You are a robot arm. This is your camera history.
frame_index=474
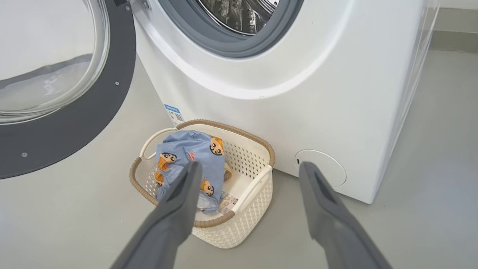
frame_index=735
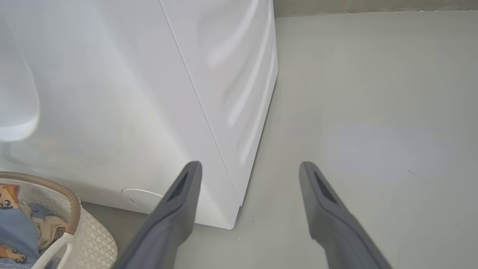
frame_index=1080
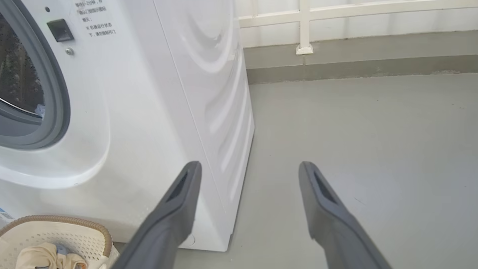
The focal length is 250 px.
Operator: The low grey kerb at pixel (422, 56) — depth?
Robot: roughly 847 millimeters
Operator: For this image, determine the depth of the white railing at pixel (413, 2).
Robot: roughly 812 millimeters
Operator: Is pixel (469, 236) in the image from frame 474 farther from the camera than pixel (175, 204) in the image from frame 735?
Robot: yes
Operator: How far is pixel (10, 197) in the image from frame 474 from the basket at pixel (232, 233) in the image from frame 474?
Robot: roughly 770 millimeters
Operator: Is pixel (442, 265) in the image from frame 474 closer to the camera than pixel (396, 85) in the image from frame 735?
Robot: yes
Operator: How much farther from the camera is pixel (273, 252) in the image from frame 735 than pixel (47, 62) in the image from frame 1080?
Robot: 87 millimeters
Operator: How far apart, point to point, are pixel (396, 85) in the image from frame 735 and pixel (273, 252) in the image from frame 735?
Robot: roughly 438 millimeters
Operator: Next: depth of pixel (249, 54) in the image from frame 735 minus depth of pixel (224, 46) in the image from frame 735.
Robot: roughly 98 millimeters
